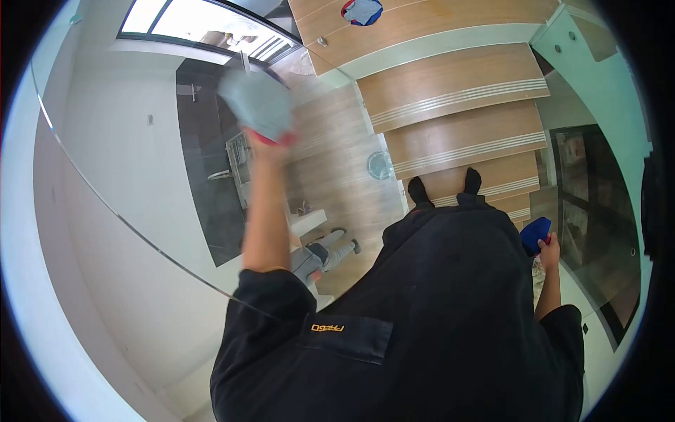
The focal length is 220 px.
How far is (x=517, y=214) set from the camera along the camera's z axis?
105.1cm

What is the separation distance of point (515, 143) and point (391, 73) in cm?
72.4

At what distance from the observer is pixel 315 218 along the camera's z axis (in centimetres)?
260.2

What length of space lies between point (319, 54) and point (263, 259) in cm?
77.9

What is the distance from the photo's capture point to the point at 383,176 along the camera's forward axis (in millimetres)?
2197

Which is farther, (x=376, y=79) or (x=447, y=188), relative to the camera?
(x=447, y=188)

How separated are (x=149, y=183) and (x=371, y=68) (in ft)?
6.963

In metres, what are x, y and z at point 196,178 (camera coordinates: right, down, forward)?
(-1.349, -0.287, 1.904)

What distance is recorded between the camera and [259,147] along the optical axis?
13.83 inches

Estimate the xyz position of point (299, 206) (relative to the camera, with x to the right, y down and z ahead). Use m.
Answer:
(-0.389, -0.007, 2.837)

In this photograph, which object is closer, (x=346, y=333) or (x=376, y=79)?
(x=346, y=333)

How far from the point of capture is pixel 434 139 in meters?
0.923

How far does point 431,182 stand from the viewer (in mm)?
1134

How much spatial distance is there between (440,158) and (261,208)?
898 millimetres

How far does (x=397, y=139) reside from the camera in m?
1.001

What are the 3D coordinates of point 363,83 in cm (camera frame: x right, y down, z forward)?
(15.5, -55.2, 85.0)

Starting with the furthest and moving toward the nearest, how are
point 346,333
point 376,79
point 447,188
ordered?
point 447,188 > point 376,79 > point 346,333

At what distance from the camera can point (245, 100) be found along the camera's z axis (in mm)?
309

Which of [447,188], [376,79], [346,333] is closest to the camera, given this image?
[346,333]

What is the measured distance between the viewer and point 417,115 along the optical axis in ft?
2.645

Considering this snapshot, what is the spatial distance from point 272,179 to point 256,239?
4.23 inches

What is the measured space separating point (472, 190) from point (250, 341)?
1259 millimetres

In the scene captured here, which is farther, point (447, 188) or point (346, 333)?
point (447, 188)
